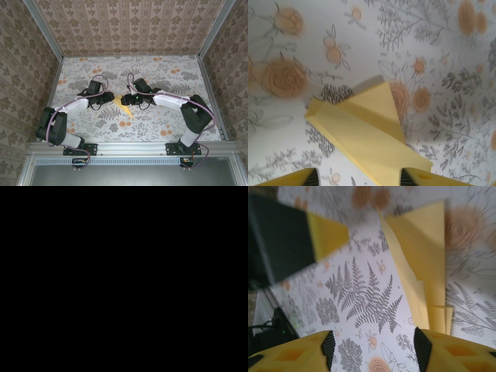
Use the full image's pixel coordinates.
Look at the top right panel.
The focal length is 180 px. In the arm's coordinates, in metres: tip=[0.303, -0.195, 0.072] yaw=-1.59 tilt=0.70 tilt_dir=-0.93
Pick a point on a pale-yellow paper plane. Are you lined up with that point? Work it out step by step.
Pale-yellow paper plane: at (368, 133)
Where the gripper would land if lowered straight down: (318, 151)
Error right in the image ≈ 0.045 m
Error up in the image ≈ 0.011 m
Image right, in the arm's axes = (cos(yaw), sin(yaw)) = (cos(-1.59), sin(-1.59)) = (-0.019, -1.000)
Image up, in the arm's axes = (-sin(yaw), cos(yaw)) = (1.000, -0.019)
Move = error right × image right + error up × image up = 0.045 × (-0.019, -1.000) + 0.011 × (1.000, -0.019) = (0.010, -0.045) m
New position = tip + move = (0.303, -0.195) + (0.010, -0.045) = (0.313, -0.240) m
Distance to move = √(0.010² + (-0.045)²) = 0.046 m
Lined up (within 0.02 m)? 0.046 ≥ 0.02, so no
